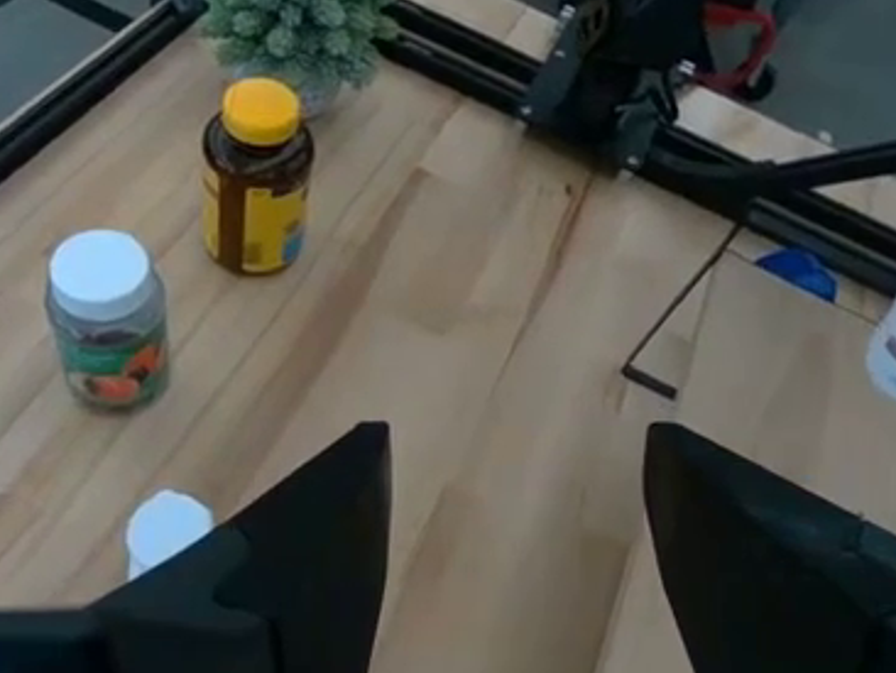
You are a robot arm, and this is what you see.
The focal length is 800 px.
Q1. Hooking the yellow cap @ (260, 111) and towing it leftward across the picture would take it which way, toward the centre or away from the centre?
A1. Away from the centre

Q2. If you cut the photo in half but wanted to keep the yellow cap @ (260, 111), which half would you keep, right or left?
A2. Left

